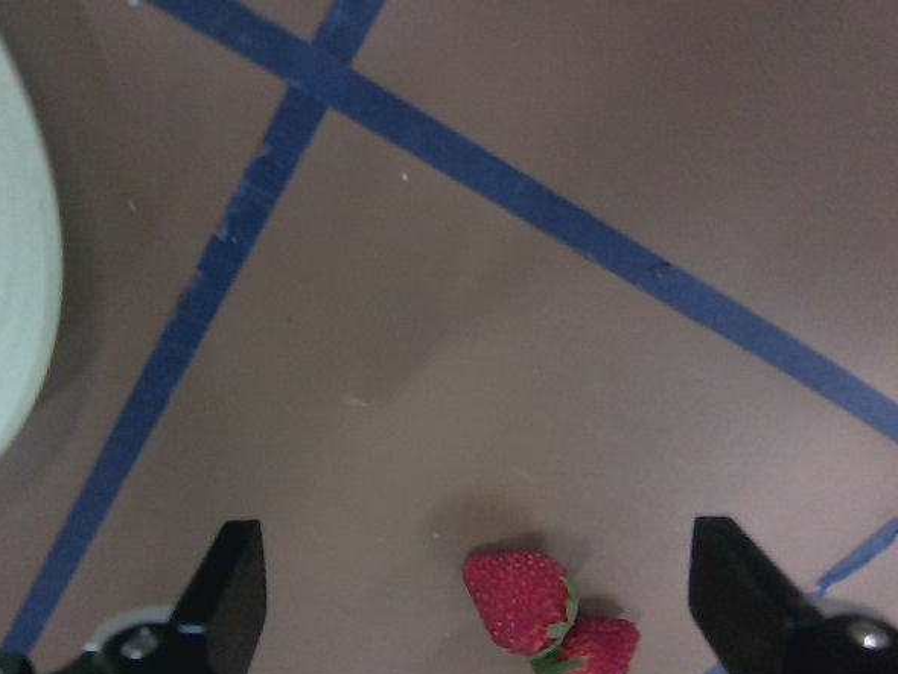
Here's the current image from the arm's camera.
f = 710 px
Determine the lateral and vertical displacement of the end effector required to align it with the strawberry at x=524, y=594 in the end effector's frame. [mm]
Right by 18mm; down by 43mm.
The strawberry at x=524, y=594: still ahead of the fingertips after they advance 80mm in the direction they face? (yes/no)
No.
